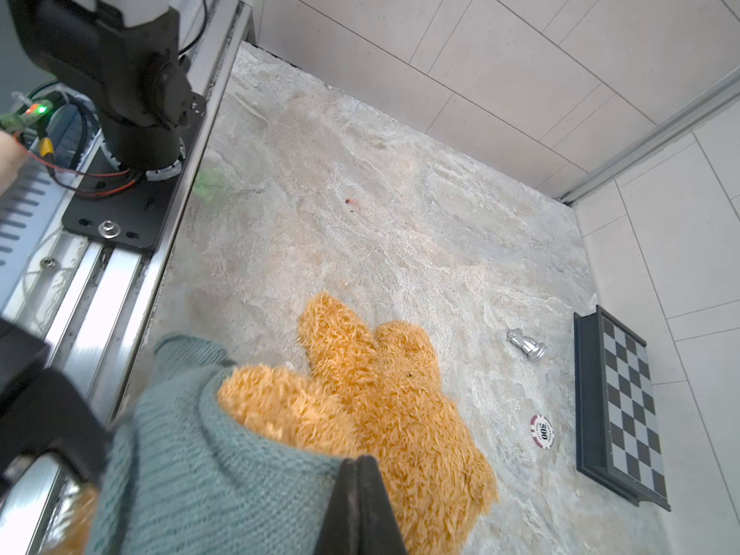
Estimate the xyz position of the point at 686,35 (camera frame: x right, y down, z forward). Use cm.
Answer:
(46.6, -33.4, 52.1)

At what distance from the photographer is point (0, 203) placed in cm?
24.4

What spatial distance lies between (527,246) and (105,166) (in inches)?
24.08

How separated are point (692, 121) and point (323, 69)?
2.094 feet

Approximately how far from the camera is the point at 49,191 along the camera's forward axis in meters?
0.263

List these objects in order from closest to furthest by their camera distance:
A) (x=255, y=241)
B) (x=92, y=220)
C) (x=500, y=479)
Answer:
1. (x=92, y=220)
2. (x=255, y=241)
3. (x=500, y=479)

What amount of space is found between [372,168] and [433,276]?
176 millimetres

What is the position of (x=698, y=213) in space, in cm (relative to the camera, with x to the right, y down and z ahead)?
(54.6, -9.7, 56.6)

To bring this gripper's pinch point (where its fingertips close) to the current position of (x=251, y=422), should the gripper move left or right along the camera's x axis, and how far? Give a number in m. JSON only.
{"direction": "left", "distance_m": 0.040}

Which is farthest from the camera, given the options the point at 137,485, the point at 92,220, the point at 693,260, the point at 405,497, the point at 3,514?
the point at 693,260

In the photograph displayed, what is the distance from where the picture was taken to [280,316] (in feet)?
1.049

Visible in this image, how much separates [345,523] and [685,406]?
2.239 ft

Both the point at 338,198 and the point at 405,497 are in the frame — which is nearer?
the point at 405,497

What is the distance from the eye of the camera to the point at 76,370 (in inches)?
8.88

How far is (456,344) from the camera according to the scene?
417mm

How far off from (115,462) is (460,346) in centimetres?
38.3

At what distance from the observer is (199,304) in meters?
0.288

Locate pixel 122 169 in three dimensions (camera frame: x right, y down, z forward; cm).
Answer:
(-23.4, -9.5, 28.7)

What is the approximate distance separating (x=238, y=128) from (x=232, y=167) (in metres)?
0.059

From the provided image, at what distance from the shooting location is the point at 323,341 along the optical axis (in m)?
0.205

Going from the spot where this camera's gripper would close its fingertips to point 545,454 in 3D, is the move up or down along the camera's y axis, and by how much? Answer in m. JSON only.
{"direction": "down", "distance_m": 0.164}

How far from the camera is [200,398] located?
116mm

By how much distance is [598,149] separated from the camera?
26.64 inches

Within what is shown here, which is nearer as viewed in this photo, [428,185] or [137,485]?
[137,485]

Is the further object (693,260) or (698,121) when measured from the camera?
(698,121)

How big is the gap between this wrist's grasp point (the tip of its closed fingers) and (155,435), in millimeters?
72

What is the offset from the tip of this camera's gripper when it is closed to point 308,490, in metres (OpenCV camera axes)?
(-0.013, 0.008, 0.006)
